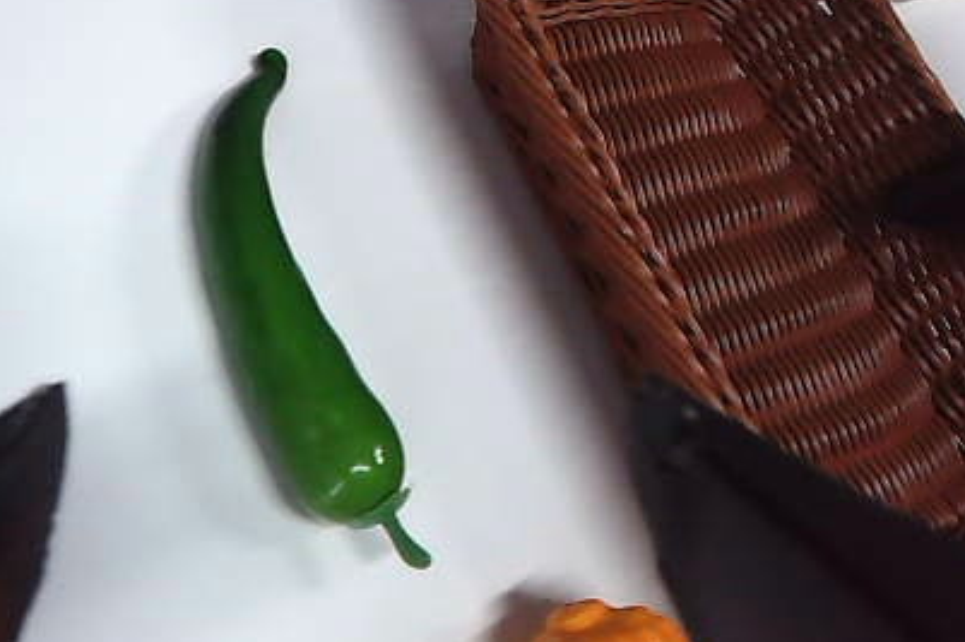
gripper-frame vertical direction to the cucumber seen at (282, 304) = Down
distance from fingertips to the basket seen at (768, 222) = 33.9 cm
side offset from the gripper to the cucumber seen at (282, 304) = Left by 2.0 cm
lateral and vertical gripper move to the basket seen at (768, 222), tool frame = Right by 16.3 cm, down by 8.8 cm
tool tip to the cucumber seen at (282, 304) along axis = 16.3 cm
